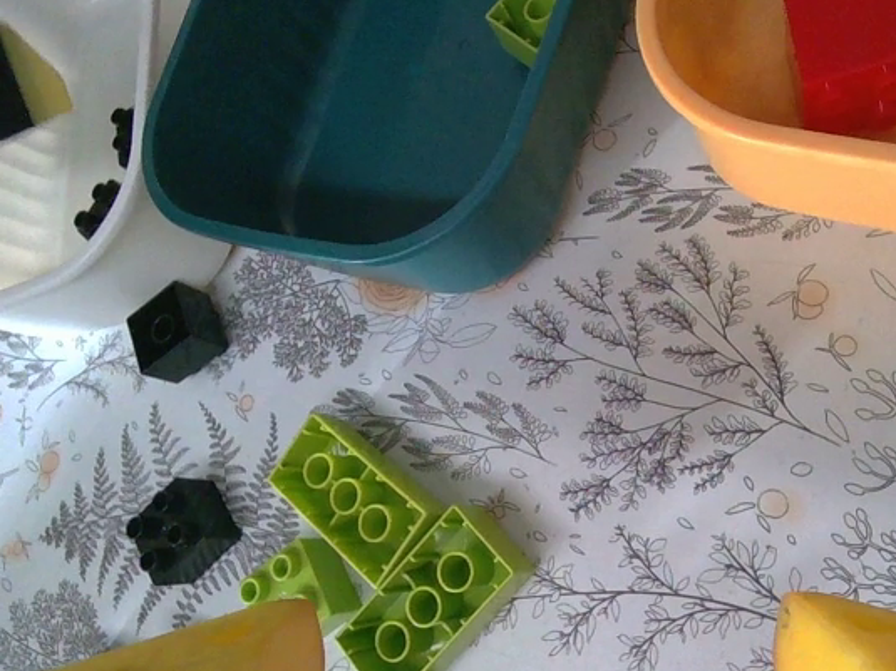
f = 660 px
The left-right offset of the black square lego @ (185, 531) with respect to the end effector is 5 inches to the left.
The left/right displacement of the dark teal tray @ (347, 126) relative to the tool tip is 3 inches to the left.
The lime-green brick @ (307, 569) is located 7 inches from the end effector's fingertips.
The estimated depth of the dark teal tray from the camera is 12 inches.
